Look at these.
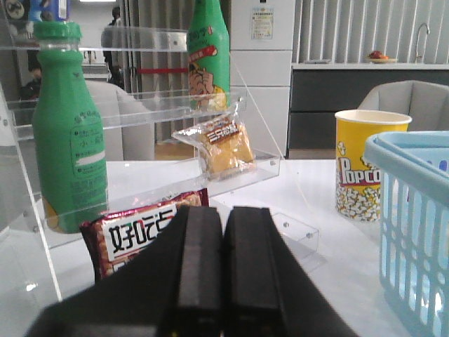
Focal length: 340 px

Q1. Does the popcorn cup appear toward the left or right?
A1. right

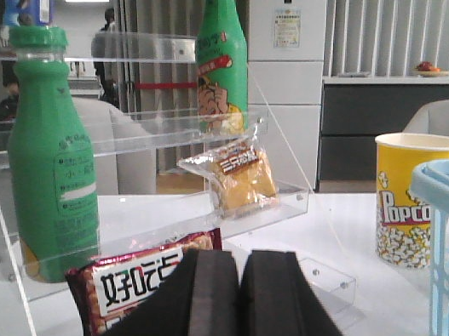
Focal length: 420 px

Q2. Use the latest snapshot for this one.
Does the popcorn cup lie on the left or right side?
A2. right

